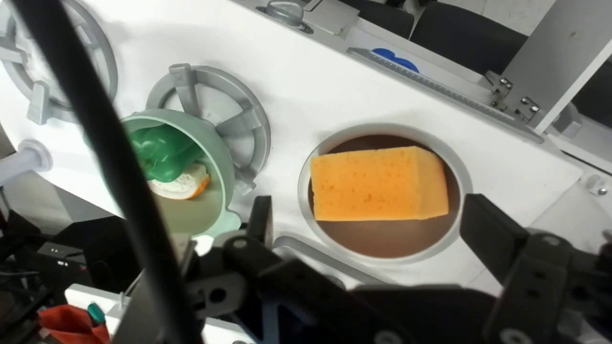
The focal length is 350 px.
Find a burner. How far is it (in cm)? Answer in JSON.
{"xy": [198, 90], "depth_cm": 32.7}
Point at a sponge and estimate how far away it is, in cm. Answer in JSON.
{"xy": [379, 184], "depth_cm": 29.1}
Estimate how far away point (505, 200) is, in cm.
32.0
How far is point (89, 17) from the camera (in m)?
0.325
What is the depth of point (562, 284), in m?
0.088
